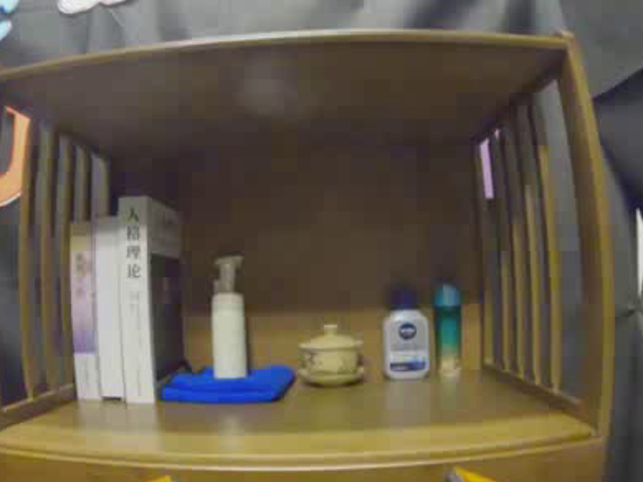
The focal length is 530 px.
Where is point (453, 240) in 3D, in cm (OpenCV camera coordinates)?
(18.9, -0.3, 74.7)

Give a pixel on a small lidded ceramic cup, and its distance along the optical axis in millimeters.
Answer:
[331,354], 653 millimeters

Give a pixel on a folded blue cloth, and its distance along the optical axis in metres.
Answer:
(212,390), 0.579 metres

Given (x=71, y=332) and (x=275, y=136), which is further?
(x=275, y=136)

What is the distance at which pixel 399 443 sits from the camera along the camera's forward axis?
40.6cm

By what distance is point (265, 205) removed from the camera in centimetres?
75.7

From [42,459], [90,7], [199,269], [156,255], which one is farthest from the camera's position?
[90,7]

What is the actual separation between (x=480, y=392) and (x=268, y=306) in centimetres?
32.0

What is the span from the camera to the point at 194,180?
0.762 meters

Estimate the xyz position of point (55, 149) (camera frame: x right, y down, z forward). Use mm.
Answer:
(-317, -131, 574)

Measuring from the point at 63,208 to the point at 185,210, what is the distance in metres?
0.201

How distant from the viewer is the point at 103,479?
36.3 cm

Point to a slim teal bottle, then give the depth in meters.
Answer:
(448, 327), 0.715 meters

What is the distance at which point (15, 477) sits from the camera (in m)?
0.361

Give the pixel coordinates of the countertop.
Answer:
(397, 421)

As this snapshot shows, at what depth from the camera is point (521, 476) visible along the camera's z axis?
1.190ft

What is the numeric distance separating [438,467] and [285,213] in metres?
0.481

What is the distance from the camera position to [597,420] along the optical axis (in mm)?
374

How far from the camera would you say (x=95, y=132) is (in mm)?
613

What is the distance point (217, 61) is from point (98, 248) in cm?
28.7

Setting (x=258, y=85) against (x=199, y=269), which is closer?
(x=258, y=85)
